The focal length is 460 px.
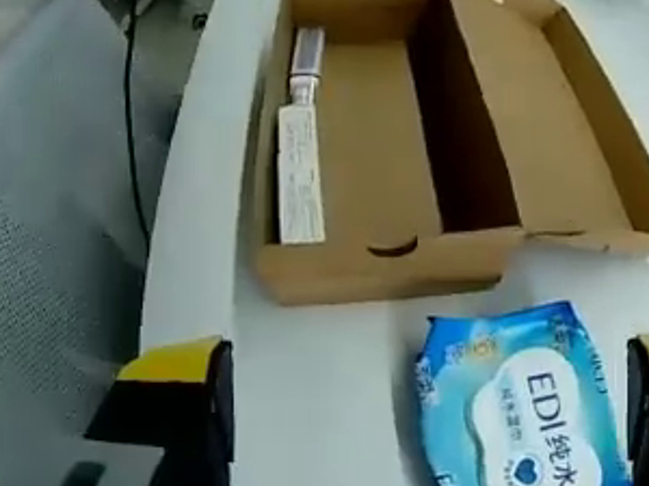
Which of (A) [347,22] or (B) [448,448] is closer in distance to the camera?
(B) [448,448]

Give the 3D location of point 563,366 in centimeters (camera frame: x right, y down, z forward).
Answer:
(14.1, 8.3, 24.8)

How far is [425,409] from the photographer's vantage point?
249 millimetres

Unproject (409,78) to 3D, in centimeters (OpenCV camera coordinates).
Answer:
(8.2, -16.1, 42.1)

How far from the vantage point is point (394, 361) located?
0.991 ft

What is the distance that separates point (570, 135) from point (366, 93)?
0.634ft

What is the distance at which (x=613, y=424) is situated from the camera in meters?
0.23

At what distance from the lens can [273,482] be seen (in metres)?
0.27

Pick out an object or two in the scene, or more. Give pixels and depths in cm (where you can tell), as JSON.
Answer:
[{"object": "brown cardboard shoe box", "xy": [448, 100], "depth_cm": 36.0}, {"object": "white paper strip", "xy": [299, 171], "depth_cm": 30.2}, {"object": "grey mesh chair", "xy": [5, 327]}]

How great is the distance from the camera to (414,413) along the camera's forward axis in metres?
0.28

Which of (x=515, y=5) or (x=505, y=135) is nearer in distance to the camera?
(x=505, y=135)

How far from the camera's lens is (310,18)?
0.42m

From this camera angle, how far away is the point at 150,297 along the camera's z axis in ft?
1.11

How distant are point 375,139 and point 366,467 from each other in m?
0.27

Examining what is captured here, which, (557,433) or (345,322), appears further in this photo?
(345,322)

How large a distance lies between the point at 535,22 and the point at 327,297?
0.38 meters

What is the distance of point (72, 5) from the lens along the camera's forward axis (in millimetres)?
306

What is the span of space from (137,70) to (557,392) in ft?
1.41
